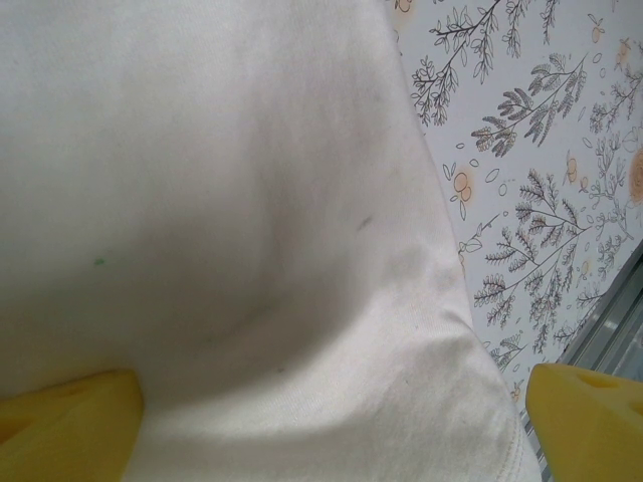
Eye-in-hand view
Prompt: Estimate the camera's range to the pale cloth seen at (x=251, y=221).
A: 5.8 cm
B: 11.0 cm
Response: B

Prompt: Say the depth of pixel (x=193, y=260).
A: 10.1 cm
B: 4.9 cm
C: 21.1 cm
Response: A

Prompt: Quick one: depth of pixel (x=420, y=199)?
A: 14.1 cm
B: 23.2 cm
C: 38.2 cm
Response: A

Prompt: From this vantage point, how far off is pixel (x=536, y=170)?
A: 19.7 cm
B: 28.5 cm
Response: A

Prompt: How far does pixel (x=224, y=152) lie from the point of view of this shot?
A: 22.3 cm
B: 48.1 cm
C: 10.4 cm
Response: C

Prompt: Checking: how far is pixel (x=327, y=389) from my camera right now?
A: 12.5 cm
B: 8.9 cm
Response: A

